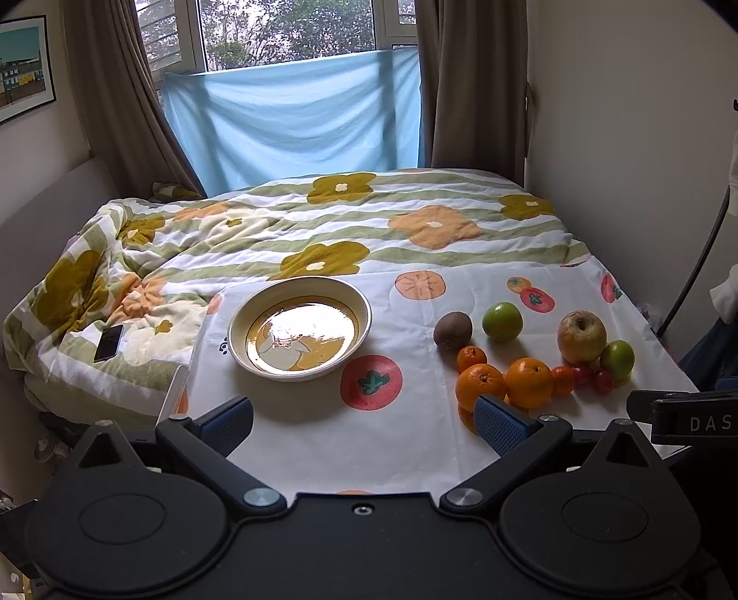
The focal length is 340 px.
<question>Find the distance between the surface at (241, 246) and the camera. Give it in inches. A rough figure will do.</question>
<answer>~42 inches</answer>
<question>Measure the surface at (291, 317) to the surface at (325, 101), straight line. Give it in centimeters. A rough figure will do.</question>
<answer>~142 centimeters</answer>
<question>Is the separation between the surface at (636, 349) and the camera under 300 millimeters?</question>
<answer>no</answer>
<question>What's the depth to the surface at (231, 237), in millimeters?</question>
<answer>~1116 millimeters</answer>
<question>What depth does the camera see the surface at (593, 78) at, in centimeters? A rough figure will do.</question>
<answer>~78 centimeters</answer>
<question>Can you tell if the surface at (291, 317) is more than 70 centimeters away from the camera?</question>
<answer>no</answer>
